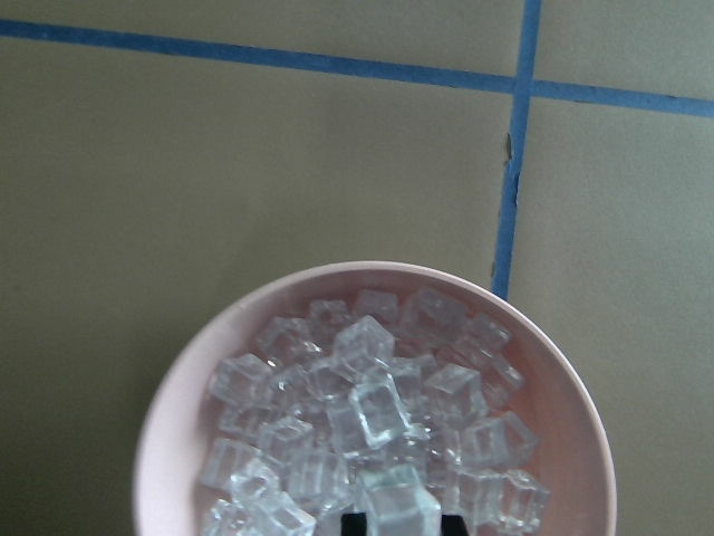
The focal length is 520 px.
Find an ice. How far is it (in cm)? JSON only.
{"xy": [239, 376], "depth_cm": 25.6}
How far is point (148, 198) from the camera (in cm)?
31.4
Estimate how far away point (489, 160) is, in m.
0.31
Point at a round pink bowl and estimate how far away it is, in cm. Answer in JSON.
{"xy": [571, 462], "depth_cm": 23.7}
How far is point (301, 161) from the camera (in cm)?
31.4
